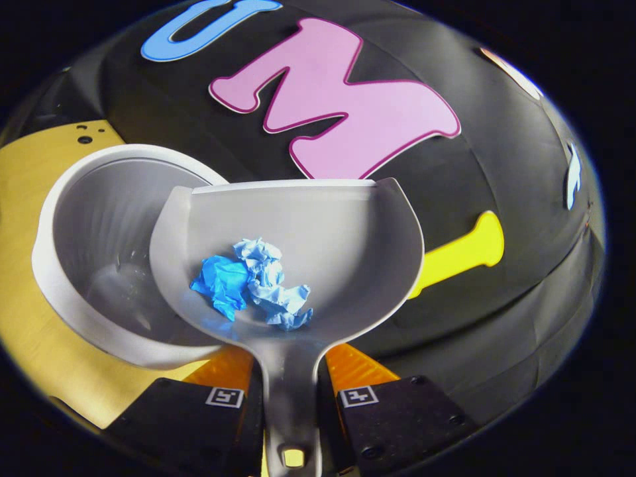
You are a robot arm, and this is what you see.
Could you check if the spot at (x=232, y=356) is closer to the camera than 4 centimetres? No.
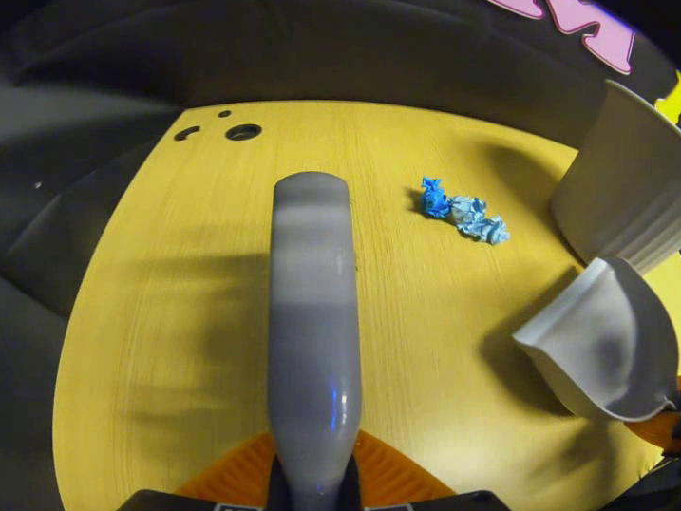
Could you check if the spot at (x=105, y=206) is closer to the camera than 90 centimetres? Yes.
